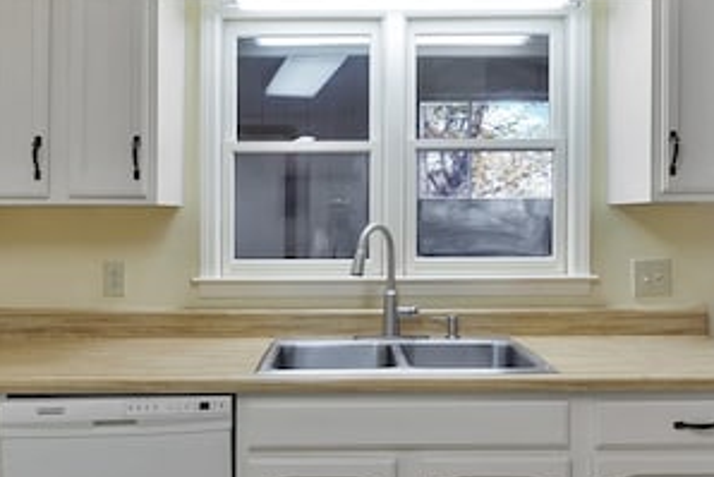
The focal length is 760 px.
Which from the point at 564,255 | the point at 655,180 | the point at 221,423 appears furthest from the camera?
the point at 564,255

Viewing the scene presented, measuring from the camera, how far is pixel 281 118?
105 inches

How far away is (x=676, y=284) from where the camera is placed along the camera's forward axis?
2.52 metres

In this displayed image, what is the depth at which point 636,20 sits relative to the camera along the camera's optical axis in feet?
7.69

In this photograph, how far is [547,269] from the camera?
264cm

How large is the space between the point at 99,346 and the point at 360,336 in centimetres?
82

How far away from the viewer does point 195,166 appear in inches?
102

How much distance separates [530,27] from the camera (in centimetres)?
264

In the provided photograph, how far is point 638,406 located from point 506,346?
560mm

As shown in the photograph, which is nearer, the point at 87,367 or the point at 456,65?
the point at 87,367

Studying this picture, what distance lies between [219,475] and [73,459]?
35 cm

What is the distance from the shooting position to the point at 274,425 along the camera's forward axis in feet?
6.11

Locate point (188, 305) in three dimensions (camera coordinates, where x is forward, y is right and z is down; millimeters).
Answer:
(2562, -574, 229)

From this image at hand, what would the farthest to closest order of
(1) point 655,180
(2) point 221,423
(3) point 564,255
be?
(3) point 564,255, (1) point 655,180, (2) point 221,423

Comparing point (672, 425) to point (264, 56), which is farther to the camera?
point (264, 56)

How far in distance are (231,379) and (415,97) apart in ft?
4.15

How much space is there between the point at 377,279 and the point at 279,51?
0.86 metres

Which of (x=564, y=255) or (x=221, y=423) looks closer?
(x=221, y=423)

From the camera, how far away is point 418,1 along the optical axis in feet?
8.36

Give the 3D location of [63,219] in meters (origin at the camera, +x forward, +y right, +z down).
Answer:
(2.54, -0.99, -0.06)

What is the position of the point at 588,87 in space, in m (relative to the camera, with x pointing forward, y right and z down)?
(2.59, 0.77, -0.51)

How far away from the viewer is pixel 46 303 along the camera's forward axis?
99.8 inches

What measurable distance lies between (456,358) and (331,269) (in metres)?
0.53
